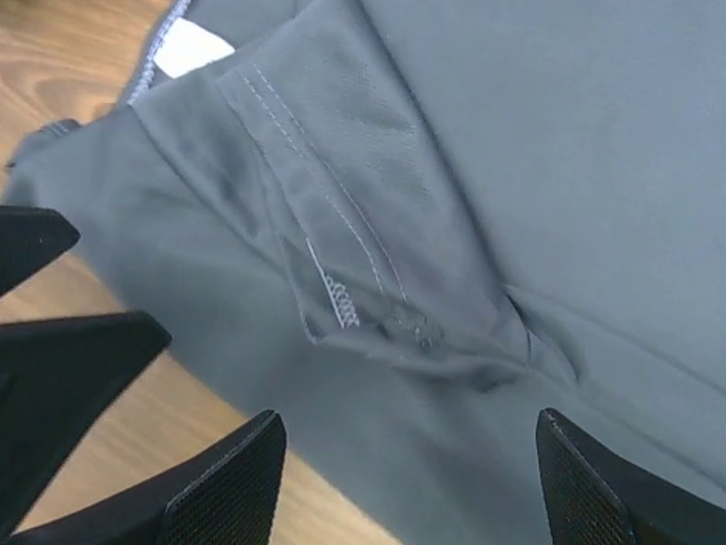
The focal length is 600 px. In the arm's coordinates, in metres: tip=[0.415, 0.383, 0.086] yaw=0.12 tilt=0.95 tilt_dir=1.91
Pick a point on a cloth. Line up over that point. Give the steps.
Cloth: at (633, 188)
Spot straight below the gripper: (464, 408)
Error right in the picture: about 0.057 m
Error up in the picture: about 0.072 m
Picture right, in the arm's axes = (cos(yaw), sin(yaw)) = (cos(0.12), sin(0.12)) = (0.993, 0.120)
Picture up, in the arm's axes = (-sin(yaw), cos(yaw)) = (-0.120, 0.993)
Move = error right * picture right + error up * picture up = 0.057 * (0.993, 0.120) + 0.072 * (-0.120, 0.993) = (0.048, 0.078) m
New position = tip + move = (0.415, 0.383) + (0.048, 0.078) = (0.463, 0.461) m
Distance to move = sqrt(0.048^2 + 0.078^2) = 0.092 m
Lined up before the move (within 0.02 m)? 0.092 >= 0.02, so no
